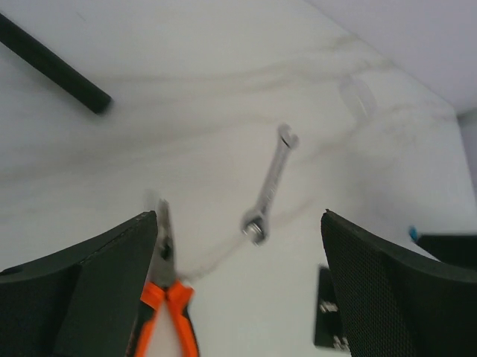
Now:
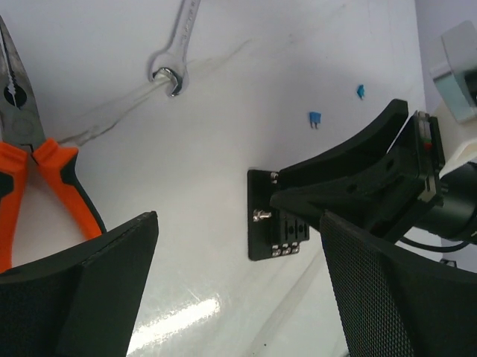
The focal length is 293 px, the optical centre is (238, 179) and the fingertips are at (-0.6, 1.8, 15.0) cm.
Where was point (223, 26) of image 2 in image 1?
[298, 186]
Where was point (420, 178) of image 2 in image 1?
out of view
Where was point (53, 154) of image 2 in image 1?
[179, 293]
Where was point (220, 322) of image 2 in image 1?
out of view
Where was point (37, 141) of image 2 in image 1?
[170, 283]
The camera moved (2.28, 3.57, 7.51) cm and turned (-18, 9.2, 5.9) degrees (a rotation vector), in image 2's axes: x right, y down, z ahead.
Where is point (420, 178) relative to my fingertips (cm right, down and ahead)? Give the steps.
Match in image 1: out of view, so can't triangulate
Estimated depth ≈ 16.7 cm
Right of the camera = (x - centre x) * depth / focal length = (420 - 238) * 16.7 / 293 = 10.4 cm
Down from the camera = (y - centre y) * depth / focal length = (178 - 179) * 16.7 / 293 = -0.1 cm
From the fingertips = (right, down, depth) - fingertips = (10.4, -0.1, 16.7) - (-0.6, 1.8, 15.0) = (11.0, -1.9, 1.7) cm
Would the fingertips close on that exact spot? no
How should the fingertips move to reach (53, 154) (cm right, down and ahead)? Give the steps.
Match in image 1: (179, 293)
Lens distortion: small
Corrected for the turn = (179, 293) rotated by (18, -9.2, -5.9) degrees = (141, 206)
Shift in x = 141 - 53 = 88 px
Pixels from centre = 141 - 238 = -97 px
Depth = (focal length * move right - pixels from centre * move ahead) / shift = (293 * 2.28 - (-97) * 7.51) / 88 = (668.04 - (-728.47)) / 88 = 1396.51 / 88 = 15.9 cm
Right of the camera ≈ -10.2 cm
Down from the camera ≈ -1.4 cm
From the fingertips = (right, down, depth) - fingertips = (-10.2, -1.4, 15.9) - (-0.6, 1.8, 15.0) = (-9.6, -3.2, 0.9) cm
Would the fingertips close on that exact spot? no
